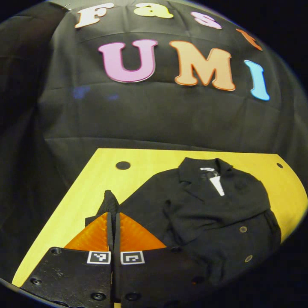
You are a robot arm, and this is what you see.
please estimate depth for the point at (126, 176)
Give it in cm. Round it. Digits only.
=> 39
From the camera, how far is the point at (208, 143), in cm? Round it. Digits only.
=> 69
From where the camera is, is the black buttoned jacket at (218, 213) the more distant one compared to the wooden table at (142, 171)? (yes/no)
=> no
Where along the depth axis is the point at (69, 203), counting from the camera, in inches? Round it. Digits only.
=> 10
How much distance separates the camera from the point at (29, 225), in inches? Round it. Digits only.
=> 13
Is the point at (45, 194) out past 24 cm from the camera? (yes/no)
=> yes
